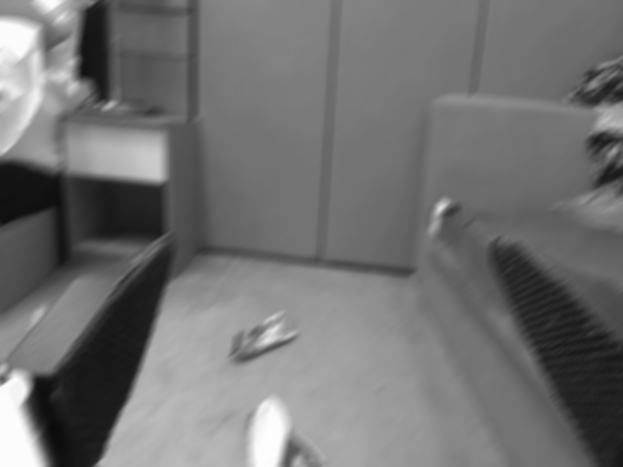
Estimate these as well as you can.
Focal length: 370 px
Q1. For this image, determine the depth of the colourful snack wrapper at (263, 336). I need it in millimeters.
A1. 974

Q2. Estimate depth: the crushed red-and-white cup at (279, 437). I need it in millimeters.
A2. 607

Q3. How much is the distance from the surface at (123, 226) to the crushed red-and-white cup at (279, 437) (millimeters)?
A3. 1215

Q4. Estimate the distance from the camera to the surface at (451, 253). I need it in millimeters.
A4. 995

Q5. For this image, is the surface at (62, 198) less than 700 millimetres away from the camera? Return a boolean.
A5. false

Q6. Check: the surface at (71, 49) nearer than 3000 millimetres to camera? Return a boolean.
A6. true

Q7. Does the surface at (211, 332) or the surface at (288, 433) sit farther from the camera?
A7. surface at (211, 332)

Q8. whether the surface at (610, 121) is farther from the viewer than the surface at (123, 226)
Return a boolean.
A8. false

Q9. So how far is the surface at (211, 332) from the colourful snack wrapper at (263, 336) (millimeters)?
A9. 146

